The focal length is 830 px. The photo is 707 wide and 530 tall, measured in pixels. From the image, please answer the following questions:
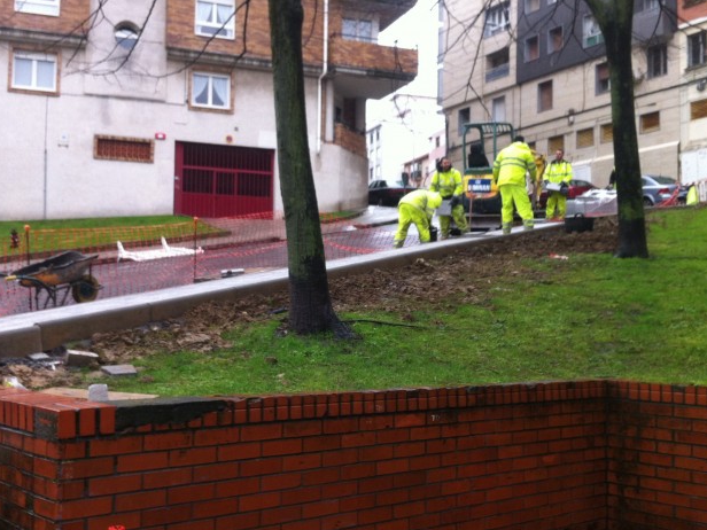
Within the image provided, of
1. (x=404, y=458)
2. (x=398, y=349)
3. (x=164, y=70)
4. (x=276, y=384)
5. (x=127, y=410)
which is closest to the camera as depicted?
(x=127, y=410)

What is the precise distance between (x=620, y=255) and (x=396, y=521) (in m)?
7.83

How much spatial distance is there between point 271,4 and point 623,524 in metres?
5.29

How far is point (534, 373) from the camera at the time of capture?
639cm

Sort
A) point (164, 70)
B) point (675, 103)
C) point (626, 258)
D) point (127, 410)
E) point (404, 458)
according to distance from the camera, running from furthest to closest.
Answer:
1. point (675, 103)
2. point (164, 70)
3. point (626, 258)
4. point (404, 458)
5. point (127, 410)

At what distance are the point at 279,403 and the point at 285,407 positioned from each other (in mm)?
35

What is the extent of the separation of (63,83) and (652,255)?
22.4 m

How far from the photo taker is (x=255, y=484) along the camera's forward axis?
358cm

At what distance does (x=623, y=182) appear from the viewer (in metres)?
11.5

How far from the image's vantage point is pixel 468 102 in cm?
5155

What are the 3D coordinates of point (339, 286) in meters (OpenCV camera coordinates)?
(-0.17, 0.25, 9.79)

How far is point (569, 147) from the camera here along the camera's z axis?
4362 centimetres

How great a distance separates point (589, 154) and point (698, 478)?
130ft

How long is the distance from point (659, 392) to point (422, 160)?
70390 millimetres

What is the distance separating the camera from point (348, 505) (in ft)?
12.8

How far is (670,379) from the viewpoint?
591cm

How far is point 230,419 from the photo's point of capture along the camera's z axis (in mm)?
3524

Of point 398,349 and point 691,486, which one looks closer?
point 691,486

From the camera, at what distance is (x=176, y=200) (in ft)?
97.5

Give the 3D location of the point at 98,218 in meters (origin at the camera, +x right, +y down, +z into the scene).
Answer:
(-8.58, -1.56, 27.76)

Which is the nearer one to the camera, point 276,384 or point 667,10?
point 276,384

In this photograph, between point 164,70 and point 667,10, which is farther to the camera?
point 164,70

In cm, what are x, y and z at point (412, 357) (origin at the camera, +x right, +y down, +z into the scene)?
(47, 74, 659)
